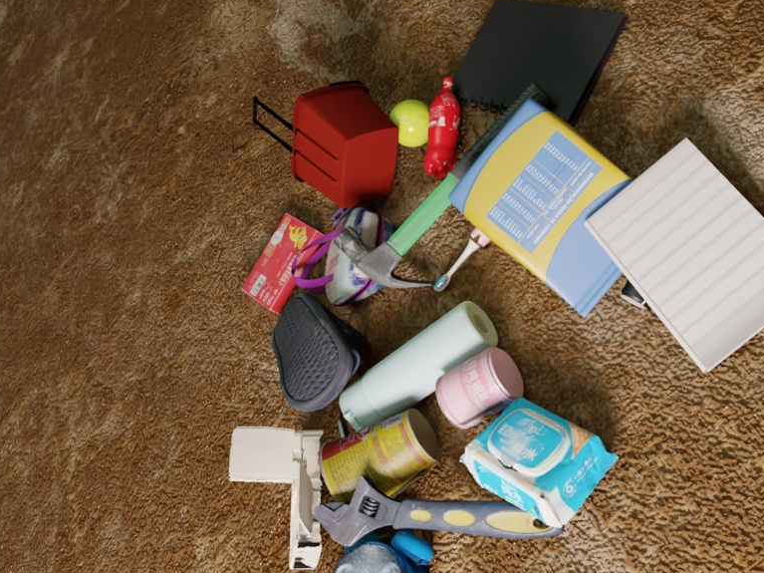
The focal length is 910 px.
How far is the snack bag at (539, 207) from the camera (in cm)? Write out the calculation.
Opposite edges: (478, 157), (620, 273)
Real span ≈ 20.8 cm
Span in the image = sqrt((620 - 478)^2 + (273 - 157)^2) = 183 px
Depth = focal length * real span / span in the image = 910 * 20.8 / 183 = 103.4 cm
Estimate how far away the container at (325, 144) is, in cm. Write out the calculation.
Opposite edges: (255, 124), (395, 124)
Real span ≈ 19.6 cm
Span in the image = 395 - 255 = 140 px
Depth = focal length * real span / span in the image = 910 * 19.6 / 140 = 127.4 cm
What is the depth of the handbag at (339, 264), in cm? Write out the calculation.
Opposite edges: (377, 213), (330, 303)
Real span ≈ 13.8 cm
Span in the image = sqrt((377 - 330)^2 + (303 - 213)^2) = 102 px
Depth = focal length * real span / span in the image = 910 * 13.8 / 102 = 123.1 cm
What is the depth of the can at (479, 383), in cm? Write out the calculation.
Opposite edges: (441, 410), (517, 366)
Real span ≈ 9.7 cm
Span in the image = sqrt((517 - 441)^2 + (410 - 366)^2) = 88 px
Depth = focal length * real span / span in the image = 910 * 9.7 / 88 = 100.3 cm
